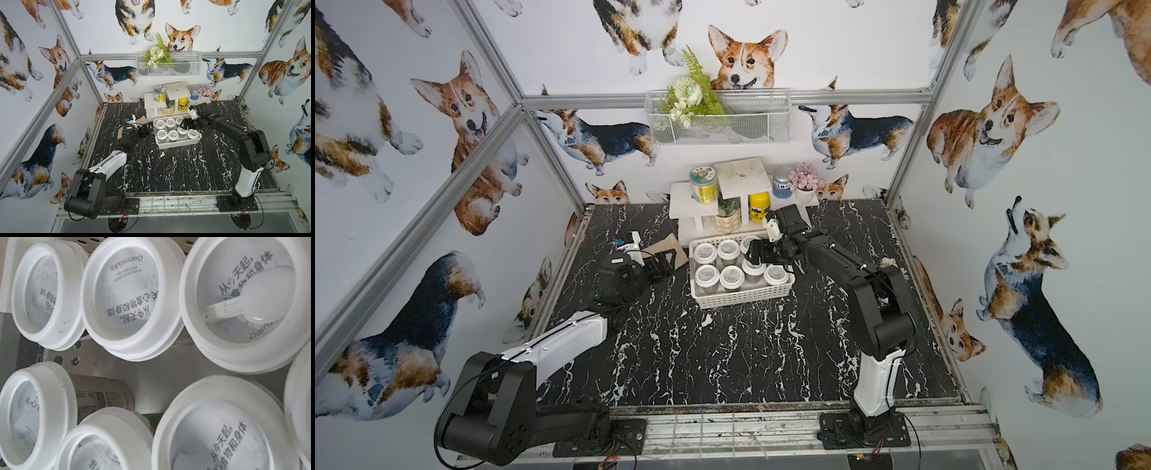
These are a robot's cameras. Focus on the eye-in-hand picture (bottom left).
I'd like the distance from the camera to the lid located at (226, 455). about 124 mm
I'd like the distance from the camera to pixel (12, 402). about 234 mm
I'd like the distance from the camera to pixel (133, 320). about 164 mm
